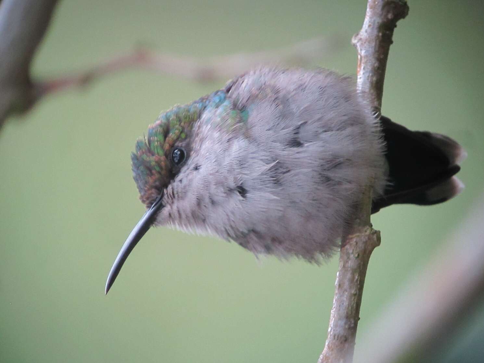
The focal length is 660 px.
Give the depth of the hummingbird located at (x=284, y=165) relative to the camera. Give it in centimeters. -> It's about 10.7 centimeters away.
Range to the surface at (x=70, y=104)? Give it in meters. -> 0.124 meters or so.
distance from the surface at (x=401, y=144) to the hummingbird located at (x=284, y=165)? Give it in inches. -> Roughly 1.4 inches.
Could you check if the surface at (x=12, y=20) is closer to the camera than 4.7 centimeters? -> No
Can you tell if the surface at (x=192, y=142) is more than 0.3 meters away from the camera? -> No
